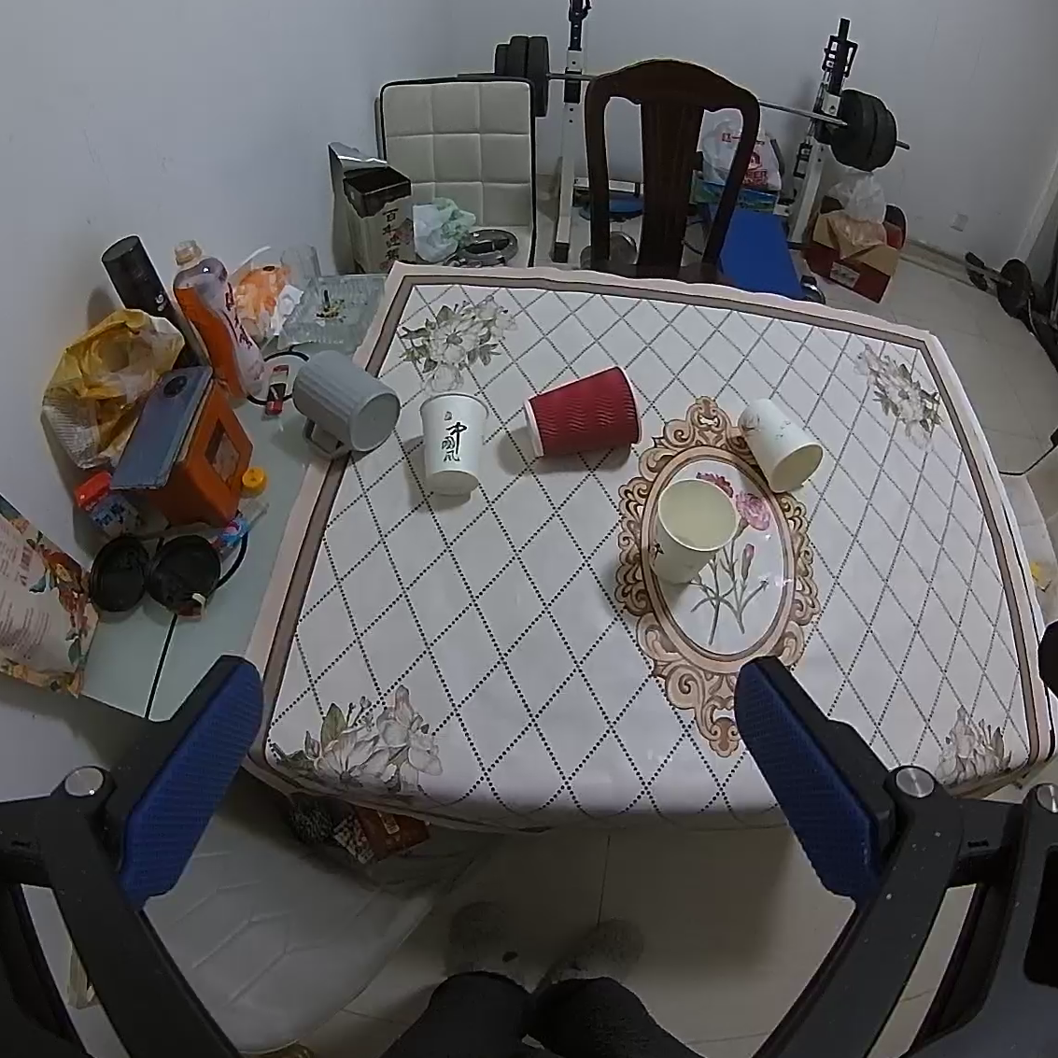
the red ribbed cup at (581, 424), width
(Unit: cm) 7.6
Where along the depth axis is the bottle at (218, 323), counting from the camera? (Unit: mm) 602
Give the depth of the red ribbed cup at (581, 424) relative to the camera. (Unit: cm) 57.7
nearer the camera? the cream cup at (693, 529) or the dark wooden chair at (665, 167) cream cup
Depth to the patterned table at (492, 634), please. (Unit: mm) 516
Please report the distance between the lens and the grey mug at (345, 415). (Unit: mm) 586
